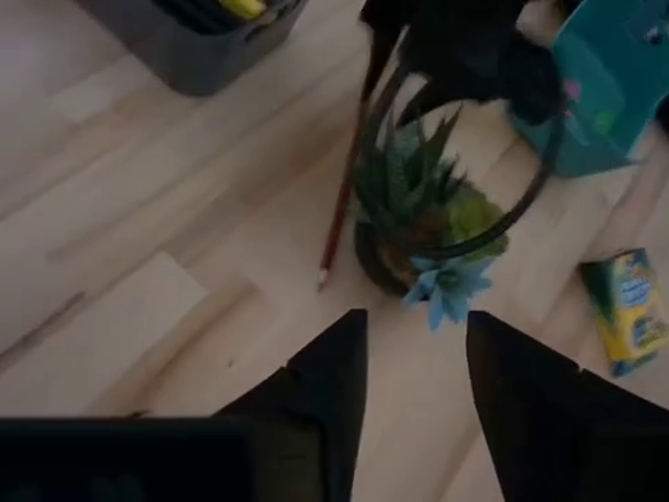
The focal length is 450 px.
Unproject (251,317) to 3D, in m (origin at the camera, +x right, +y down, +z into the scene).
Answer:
(-0.056, 0.046, 0.320)

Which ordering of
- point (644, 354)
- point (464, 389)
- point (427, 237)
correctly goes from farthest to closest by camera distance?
point (644, 354)
point (464, 389)
point (427, 237)

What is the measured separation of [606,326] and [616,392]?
16.75 inches

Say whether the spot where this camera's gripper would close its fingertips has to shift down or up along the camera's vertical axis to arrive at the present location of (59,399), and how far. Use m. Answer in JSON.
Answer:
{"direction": "down", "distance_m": 0.065}

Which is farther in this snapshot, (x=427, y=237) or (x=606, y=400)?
(x=427, y=237)

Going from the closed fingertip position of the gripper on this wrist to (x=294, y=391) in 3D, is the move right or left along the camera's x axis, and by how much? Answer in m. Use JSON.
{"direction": "left", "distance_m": 0.027}

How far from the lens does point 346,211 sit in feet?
1.19

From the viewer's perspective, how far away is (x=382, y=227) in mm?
276

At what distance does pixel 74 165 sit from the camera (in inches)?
12.01

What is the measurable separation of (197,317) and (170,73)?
0.17m

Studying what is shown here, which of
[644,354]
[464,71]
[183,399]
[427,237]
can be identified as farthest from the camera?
[644,354]

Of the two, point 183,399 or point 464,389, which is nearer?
point 183,399

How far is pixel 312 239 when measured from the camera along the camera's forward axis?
0.35 meters

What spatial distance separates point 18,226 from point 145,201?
70mm

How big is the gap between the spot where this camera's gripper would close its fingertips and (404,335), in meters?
0.25

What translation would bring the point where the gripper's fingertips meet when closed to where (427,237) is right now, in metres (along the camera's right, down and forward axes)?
(0.034, -0.028, 0.159)

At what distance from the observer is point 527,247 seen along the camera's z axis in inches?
16.47

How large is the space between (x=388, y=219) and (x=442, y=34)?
10.5 cm

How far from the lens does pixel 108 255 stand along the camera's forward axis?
0.30 meters

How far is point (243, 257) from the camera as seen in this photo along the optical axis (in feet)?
1.07

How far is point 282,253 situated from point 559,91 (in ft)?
0.72

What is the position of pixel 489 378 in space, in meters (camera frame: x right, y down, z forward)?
(0.031, 0.025, 0.086)

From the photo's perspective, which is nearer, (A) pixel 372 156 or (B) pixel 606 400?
(B) pixel 606 400

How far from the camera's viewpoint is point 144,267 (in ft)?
1.00

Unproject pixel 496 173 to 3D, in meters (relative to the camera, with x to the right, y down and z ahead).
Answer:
(0.158, -0.075, 0.425)

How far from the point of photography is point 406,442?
0.34m

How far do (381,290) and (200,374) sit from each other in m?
0.14
